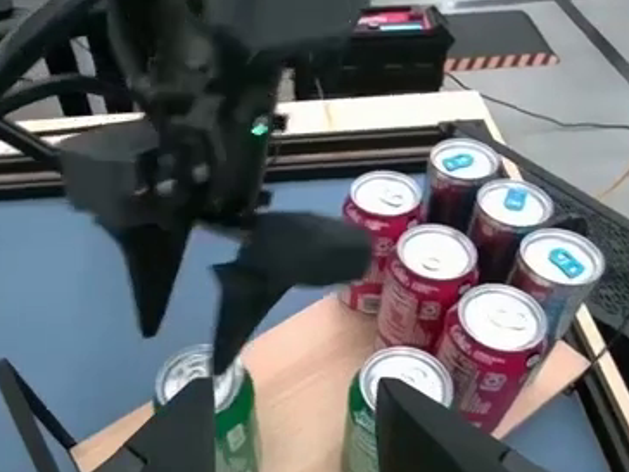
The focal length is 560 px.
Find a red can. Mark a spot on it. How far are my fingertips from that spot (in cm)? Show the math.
Where the fingertips would meet: at (301, 404), depth: about 10.9 cm
Red can: at (495, 324), depth: about 35.9 cm
Forward = object depth - fingertip depth = 35.9 - 10.9 = 25.0 cm
Right of the fingertips: about 14.9 cm
Down from the fingertips: about -0.9 cm
Total distance = sqrt(forward^2 + right^2 + down^2) = sqrt(25.0^2 + 14.9^2 + (-0.9)^2) = 29.1 cm
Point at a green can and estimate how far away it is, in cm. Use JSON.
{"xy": [230, 462], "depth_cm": 38.7}
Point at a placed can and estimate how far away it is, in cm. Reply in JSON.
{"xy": [403, 363], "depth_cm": 34.4}
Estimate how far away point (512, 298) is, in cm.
37.0
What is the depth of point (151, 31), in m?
0.255
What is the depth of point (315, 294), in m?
0.604
